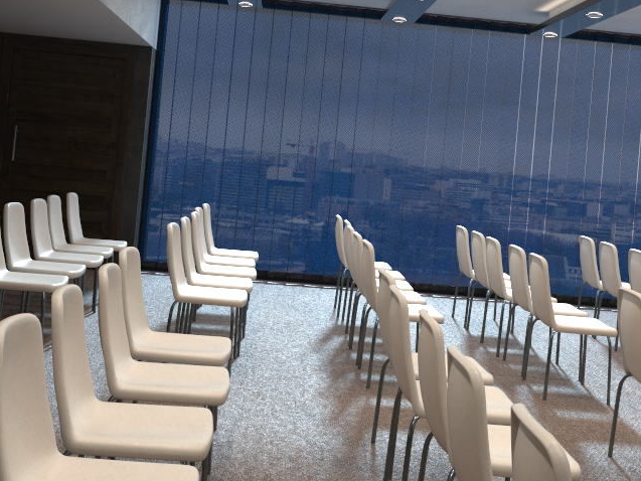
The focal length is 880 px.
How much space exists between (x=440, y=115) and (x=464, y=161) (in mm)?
590

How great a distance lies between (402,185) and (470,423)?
767 centimetres

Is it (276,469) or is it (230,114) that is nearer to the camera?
(276,469)

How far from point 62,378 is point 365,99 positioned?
7412 mm

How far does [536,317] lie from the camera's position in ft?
20.2

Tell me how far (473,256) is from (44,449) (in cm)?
554

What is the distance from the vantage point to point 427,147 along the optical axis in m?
9.87

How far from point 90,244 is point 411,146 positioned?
3.78 meters

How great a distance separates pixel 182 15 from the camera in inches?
378

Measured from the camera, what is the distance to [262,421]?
4.77 metres

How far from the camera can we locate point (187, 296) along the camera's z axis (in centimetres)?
562

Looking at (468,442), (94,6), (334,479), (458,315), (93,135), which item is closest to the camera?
(468,442)

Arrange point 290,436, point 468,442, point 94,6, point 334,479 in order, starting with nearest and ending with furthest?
point 468,442
point 334,479
point 290,436
point 94,6

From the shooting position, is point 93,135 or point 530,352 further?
point 93,135

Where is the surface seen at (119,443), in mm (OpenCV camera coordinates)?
(-619, 617, 2812)

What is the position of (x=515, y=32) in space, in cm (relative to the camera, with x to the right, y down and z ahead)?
(222, -236, 981)

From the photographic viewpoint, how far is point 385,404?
209 inches

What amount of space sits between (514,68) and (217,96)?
11.1 feet

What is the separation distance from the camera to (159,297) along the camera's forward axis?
326 inches

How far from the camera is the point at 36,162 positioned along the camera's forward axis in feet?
31.1

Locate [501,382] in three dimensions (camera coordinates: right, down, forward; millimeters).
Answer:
(1228, 953, 6102)

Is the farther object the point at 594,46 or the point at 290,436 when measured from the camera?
the point at 594,46

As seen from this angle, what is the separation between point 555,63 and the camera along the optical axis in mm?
9896
